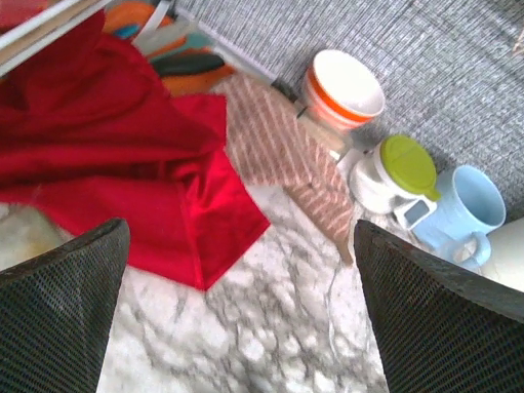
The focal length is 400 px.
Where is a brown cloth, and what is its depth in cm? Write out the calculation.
Location: (272, 151)
Edge pixels: (219, 83), (346, 241)
Apparent span = √((346 - 219)² + (241 - 83)²) = 203 px
True span ≈ 24.7 cm
Depth = focal length × true span / apparent span = 400 × 24.7 / 203 = 48.7 cm
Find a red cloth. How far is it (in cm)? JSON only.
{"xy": [83, 139], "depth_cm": 39.8}
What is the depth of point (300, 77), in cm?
62.0
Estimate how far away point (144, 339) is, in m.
0.36
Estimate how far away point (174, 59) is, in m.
0.51
